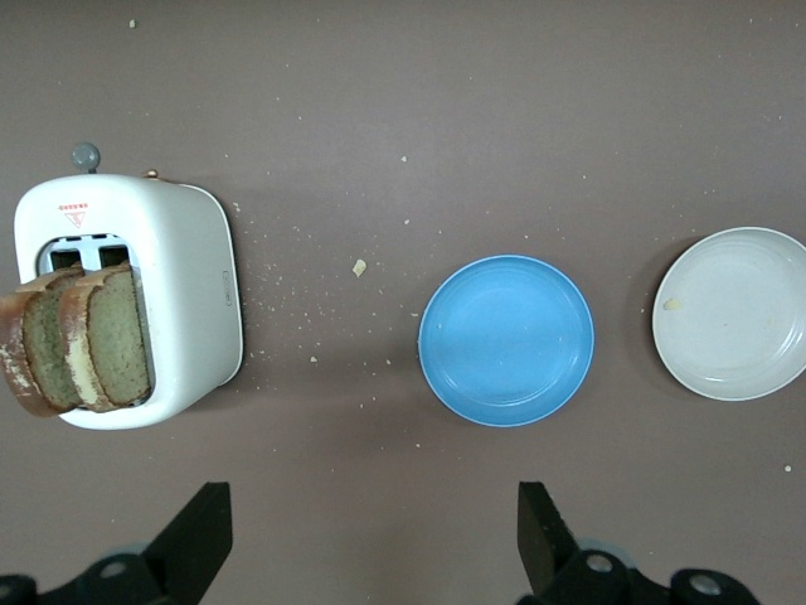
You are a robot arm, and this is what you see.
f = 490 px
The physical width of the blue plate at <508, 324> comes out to 19.9 centimeters.
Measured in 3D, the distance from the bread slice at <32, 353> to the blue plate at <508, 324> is 44.9 centimeters.
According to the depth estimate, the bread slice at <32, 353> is 35.1 centimeters from the camera.
